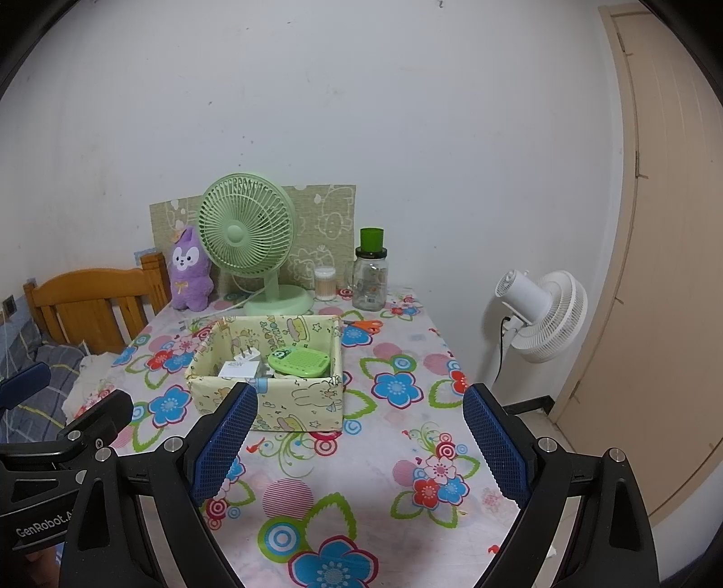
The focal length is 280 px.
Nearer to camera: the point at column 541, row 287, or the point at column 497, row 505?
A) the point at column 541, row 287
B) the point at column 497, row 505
B
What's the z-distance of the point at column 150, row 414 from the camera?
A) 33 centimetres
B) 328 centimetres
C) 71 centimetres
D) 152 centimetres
A
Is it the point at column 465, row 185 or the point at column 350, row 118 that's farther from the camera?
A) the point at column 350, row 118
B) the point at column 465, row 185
B
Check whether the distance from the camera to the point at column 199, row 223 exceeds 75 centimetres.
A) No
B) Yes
A
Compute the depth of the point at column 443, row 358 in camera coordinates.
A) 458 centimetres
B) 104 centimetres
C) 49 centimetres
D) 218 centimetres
C
